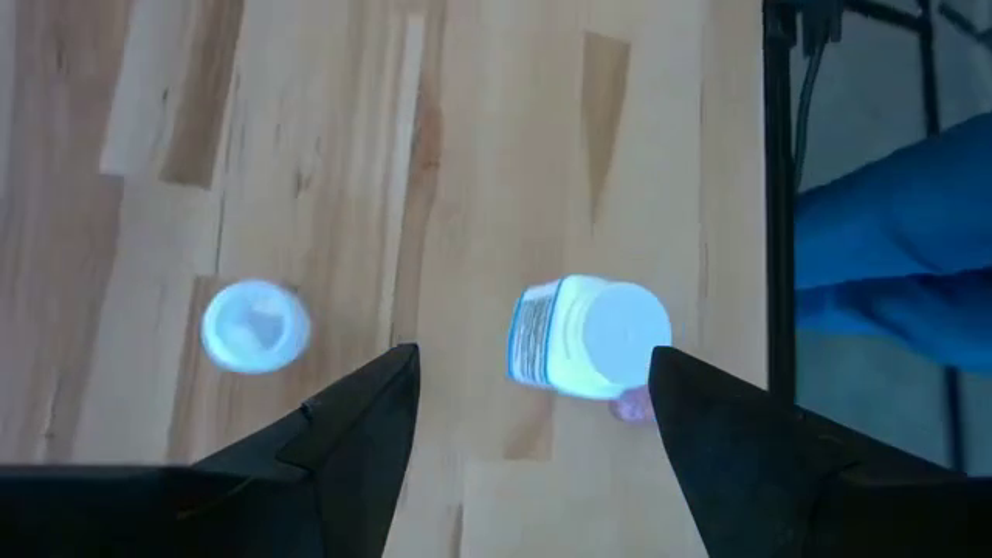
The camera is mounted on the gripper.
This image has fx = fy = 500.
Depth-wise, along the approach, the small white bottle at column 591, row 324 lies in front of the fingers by 8cm.
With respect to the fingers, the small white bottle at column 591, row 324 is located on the right.
